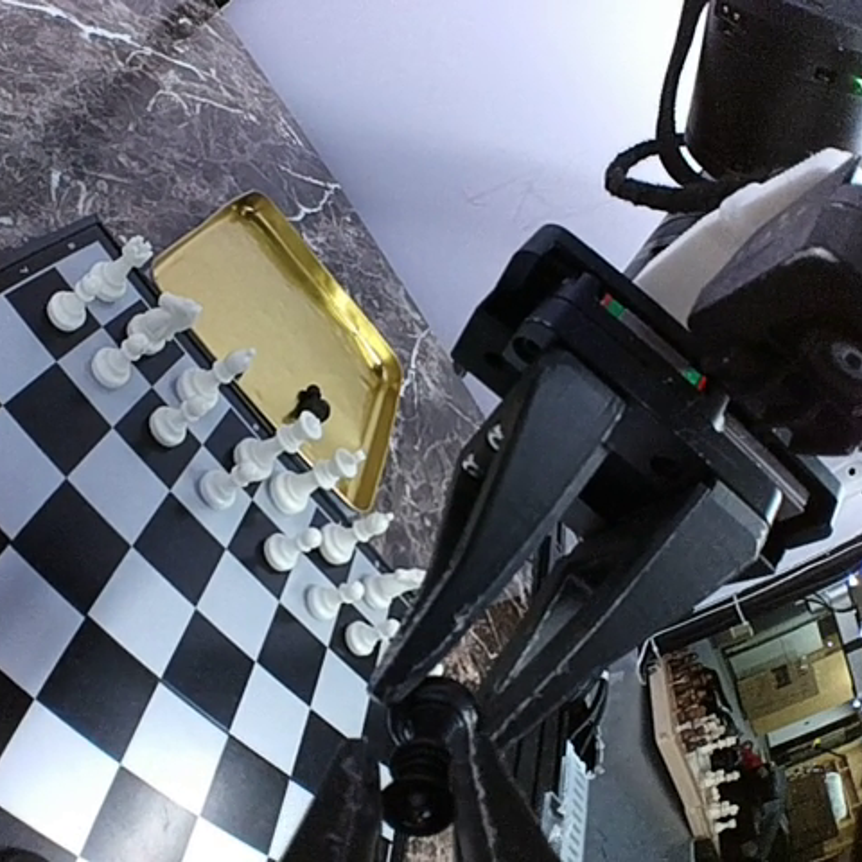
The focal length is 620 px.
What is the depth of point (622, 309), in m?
0.127
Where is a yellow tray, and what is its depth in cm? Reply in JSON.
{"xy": [245, 264], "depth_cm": 36.1}
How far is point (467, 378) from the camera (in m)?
0.675
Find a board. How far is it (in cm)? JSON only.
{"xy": [85, 672], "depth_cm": 15.2}
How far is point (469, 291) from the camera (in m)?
0.679
